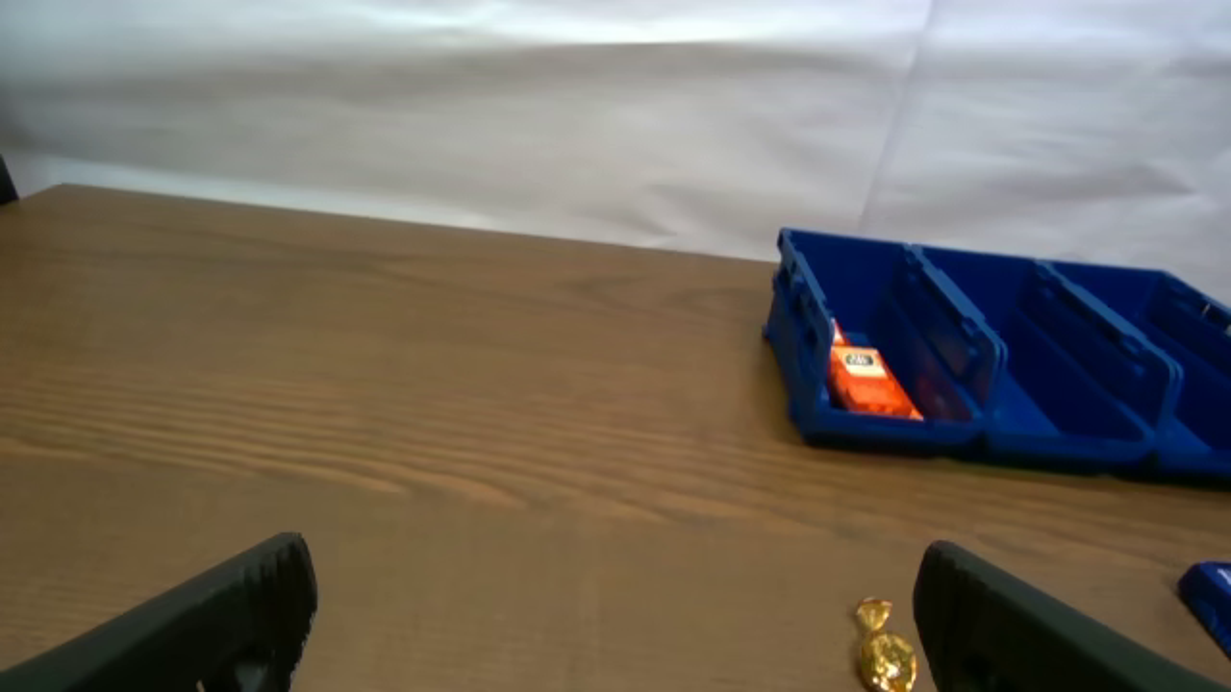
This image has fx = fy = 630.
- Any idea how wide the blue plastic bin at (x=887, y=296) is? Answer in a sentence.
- The real-world width of the blue plastic bin at (x=887, y=296) is close to 6.4 inches.
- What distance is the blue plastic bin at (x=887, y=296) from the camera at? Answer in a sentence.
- The distance from the camera to the blue plastic bin at (x=887, y=296) is 18.5 inches.
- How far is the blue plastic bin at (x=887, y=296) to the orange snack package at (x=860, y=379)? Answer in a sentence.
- The orange snack package at (x=860, y=379) lies at a distance from the blue plastic bin at (x=887, y=296) of about 4.6 inches.
